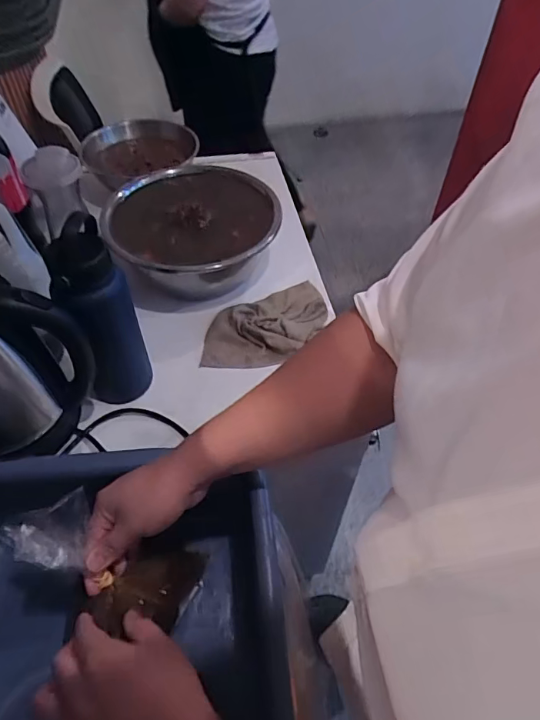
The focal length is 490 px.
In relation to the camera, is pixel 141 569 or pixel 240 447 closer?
pixel 240 447

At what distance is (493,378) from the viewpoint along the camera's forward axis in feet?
0.682

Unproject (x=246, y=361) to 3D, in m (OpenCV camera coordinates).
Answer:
(-0.035, 0.003, 0.736)

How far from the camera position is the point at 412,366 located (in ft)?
0.892

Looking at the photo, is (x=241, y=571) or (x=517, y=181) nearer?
(x=517, y=181)

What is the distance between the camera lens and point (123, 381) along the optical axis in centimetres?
67.7

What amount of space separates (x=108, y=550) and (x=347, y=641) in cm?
26.6

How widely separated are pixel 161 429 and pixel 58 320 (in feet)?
0.684

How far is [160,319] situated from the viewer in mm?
801

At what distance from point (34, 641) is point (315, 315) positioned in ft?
1.863

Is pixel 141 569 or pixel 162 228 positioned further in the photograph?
pixel 162 228

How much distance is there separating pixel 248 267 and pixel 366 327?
455mm

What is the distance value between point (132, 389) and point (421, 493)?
1.746ft

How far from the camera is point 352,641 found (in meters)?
0.497

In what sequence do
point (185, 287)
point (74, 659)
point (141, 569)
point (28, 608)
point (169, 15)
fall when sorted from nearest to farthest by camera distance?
point (74, 659), point (141, 569), point (28, 608), point (185, 287), point (169, 15)

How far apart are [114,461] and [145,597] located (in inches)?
5.61

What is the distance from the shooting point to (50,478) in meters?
0.524

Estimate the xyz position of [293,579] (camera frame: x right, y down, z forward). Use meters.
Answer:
(0.030, 0.285, 0.632)

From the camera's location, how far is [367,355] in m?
0.400

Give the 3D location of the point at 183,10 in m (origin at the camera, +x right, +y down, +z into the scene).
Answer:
(-0.229, -0.924, 1.287)

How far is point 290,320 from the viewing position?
29.97 inches

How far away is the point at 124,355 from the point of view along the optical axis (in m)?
0.651

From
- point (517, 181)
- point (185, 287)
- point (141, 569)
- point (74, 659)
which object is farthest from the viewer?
point (185, 287)
